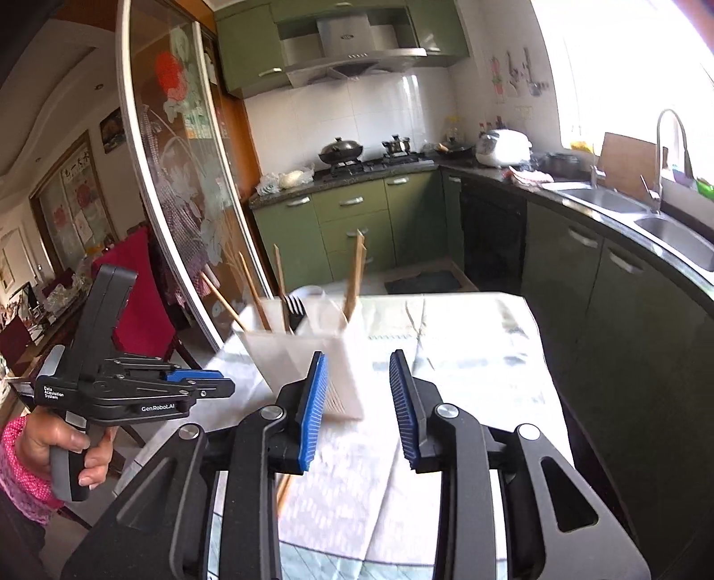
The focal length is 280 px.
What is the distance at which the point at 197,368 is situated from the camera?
1.336 m

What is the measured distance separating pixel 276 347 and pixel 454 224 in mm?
1672

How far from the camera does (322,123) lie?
185.4cm

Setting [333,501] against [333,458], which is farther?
[333,458]

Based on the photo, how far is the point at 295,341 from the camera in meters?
0.265

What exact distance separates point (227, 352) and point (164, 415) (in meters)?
0.394

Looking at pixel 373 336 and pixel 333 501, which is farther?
pixel 373 336

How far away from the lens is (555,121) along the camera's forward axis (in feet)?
3.221

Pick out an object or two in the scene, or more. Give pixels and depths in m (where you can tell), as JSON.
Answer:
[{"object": "sink", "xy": [625, 205]}, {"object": "red chair", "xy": [138, 289], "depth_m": 0.912}, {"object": "glass sliding door", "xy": [179, 187]}]

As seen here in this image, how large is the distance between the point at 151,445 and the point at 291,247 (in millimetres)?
1607

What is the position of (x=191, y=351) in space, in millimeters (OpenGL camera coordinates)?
(-1203, -418, -1747)

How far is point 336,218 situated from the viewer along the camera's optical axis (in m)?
1.744

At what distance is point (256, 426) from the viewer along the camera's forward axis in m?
0.071

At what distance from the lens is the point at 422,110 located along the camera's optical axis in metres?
1.853

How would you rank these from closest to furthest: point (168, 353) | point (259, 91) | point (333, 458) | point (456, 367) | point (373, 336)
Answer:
point (333, 458)
point (456, 367)
point (373, 336)
point (168, 353)
point (259, 91)

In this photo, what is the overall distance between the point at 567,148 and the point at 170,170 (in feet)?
6.199

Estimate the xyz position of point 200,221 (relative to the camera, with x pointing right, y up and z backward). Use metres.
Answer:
(-0.663, 0.312, -1.019)

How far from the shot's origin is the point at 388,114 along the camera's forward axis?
1.861m
